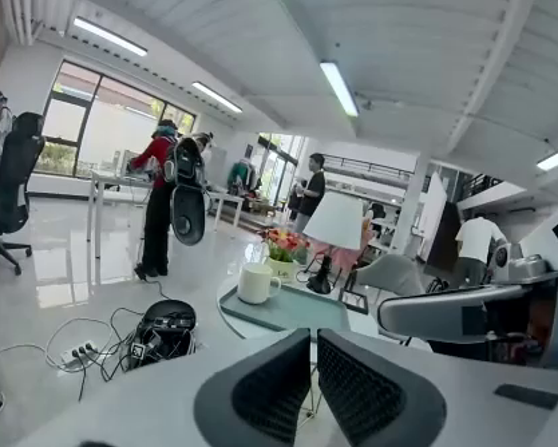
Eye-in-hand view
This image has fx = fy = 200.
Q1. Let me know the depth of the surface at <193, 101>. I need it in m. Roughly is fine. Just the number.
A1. 4.6

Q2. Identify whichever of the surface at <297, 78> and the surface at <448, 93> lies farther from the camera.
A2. surface at <297, 78>

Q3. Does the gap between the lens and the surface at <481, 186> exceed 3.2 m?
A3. Yep.

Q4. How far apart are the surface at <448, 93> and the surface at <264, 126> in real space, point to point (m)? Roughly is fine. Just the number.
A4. 4.2

